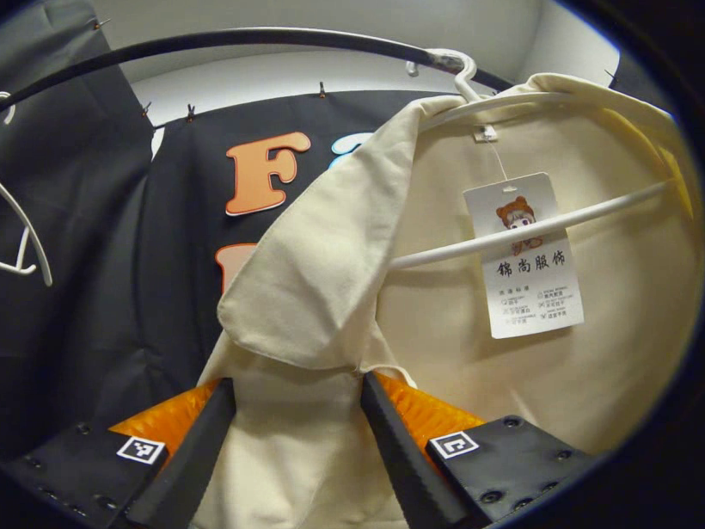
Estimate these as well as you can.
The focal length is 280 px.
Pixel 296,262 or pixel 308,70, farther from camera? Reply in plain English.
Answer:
Looks like pixel 308,70.
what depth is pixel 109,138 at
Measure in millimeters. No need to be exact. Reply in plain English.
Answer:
Depth: 534 mm.
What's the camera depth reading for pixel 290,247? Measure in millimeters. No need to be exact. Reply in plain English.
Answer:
Maybe 119 mm.
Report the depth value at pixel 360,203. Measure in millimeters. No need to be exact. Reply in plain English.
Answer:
Maybe 136 mm.
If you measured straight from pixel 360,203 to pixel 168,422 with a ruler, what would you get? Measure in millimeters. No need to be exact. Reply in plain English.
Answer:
That's roughly 148 mm.
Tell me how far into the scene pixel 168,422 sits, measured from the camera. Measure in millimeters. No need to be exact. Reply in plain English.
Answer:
77 mm from the camera.
